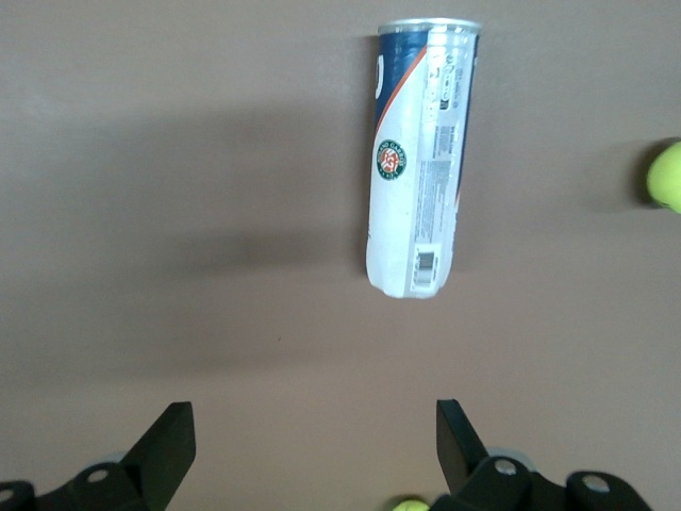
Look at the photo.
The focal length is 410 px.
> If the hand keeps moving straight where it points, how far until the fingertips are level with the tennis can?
14.9 centimeters
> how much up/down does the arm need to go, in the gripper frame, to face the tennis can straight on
up 11.4 centimeters
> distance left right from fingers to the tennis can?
right 6.6 centimeters
